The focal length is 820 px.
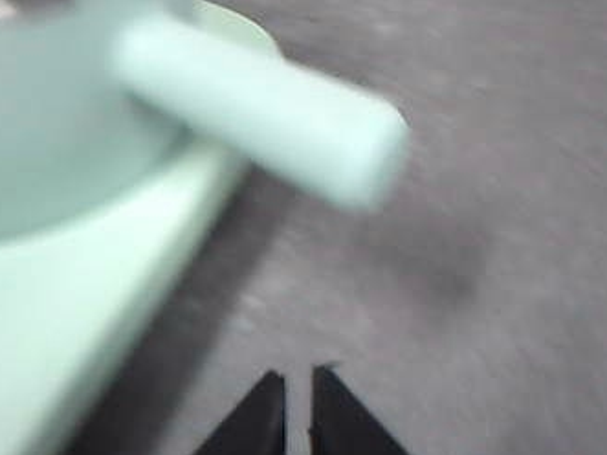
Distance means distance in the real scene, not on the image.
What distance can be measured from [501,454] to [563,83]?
0.22 metres

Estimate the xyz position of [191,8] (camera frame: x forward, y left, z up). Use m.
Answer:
(0.258, 0.035, 0.069)

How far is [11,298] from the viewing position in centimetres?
24.4

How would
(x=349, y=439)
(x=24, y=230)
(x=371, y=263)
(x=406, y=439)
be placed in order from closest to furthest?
1. (x=349, y=439)
2. (x=24, y=230)
3. (x=406, y=439)
4. (x=371, y=263)

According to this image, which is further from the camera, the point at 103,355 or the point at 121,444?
the point at 121,444

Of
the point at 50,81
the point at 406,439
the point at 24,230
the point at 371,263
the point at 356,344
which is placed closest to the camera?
the point at 50,81

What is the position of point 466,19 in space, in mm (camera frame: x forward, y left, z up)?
(462, -92, 117)

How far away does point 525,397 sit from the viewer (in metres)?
0.30

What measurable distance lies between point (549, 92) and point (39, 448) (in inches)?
12.07

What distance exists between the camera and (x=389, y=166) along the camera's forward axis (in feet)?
0.72

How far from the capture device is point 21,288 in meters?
0.25

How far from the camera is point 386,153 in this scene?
0.693ft

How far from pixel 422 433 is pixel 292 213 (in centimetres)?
11.1

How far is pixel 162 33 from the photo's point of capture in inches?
9.12

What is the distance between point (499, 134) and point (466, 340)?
12.4 cm

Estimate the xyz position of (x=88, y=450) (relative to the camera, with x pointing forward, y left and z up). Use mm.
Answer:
(273, 70, -73)

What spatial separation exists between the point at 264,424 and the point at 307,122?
0.12 m

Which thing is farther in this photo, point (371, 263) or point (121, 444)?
point (371, 263)

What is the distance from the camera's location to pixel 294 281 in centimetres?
32.8

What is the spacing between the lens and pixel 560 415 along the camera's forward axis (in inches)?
11.62

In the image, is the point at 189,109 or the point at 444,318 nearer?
the point at 189,109

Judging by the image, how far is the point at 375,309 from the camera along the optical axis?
32.1cm

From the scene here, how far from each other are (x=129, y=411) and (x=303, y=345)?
67mm
